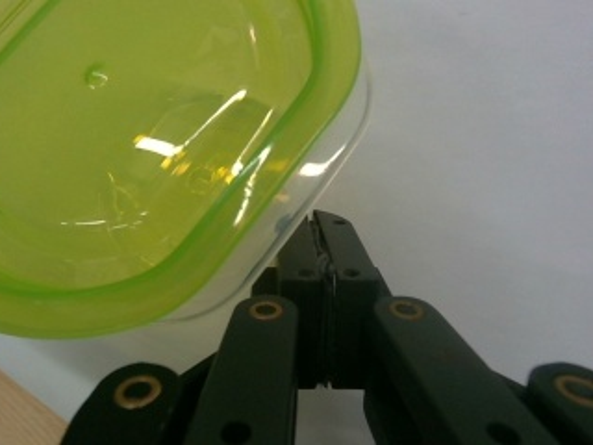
pixel (388, 47) depth estimate = 160 millimetres
depth at pixel (447, 127) = 146 millimetres
pixel (306, 323) depth (from camera) = 79 millimetres
